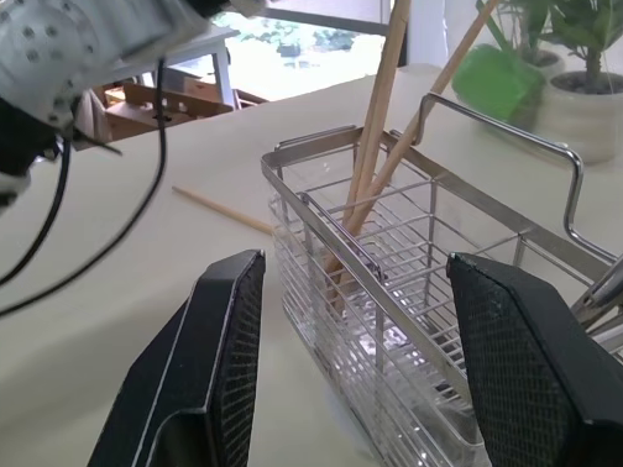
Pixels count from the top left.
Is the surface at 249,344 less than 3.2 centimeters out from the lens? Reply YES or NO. NO
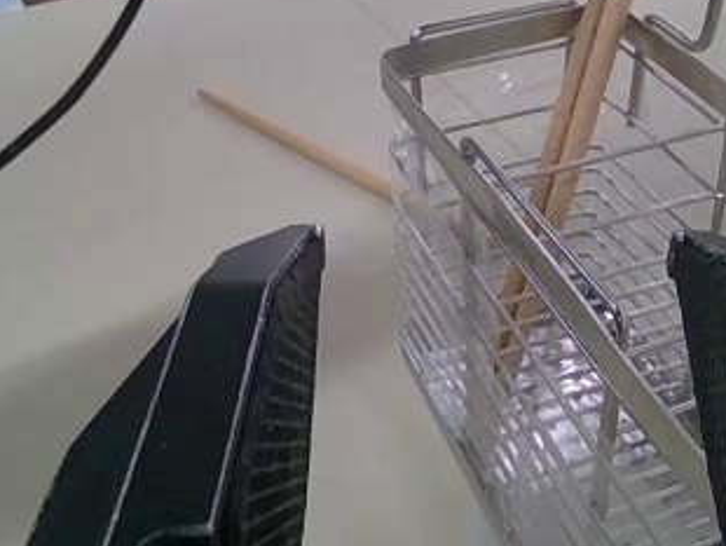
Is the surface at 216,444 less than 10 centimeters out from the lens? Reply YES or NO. YES
